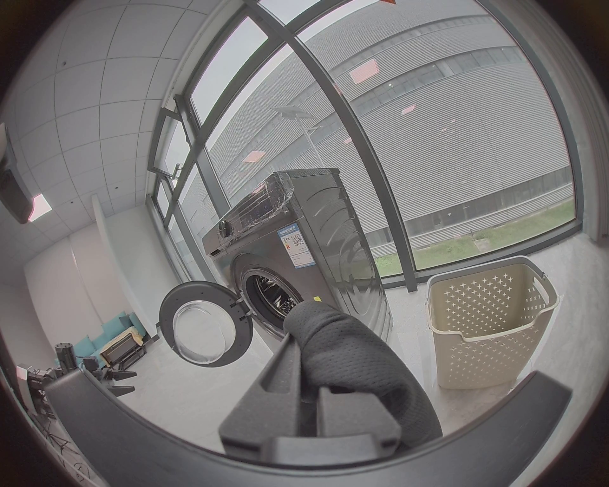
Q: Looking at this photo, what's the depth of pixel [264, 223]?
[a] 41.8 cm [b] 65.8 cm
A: [a]
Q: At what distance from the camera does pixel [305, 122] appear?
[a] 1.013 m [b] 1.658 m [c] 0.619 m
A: [a]
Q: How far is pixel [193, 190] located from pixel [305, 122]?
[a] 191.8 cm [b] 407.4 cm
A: [a]
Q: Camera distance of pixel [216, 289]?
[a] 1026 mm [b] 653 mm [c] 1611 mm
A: [b]
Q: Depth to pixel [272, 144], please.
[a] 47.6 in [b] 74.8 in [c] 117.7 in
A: [a]
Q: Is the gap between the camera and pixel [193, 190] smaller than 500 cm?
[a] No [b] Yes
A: [b]
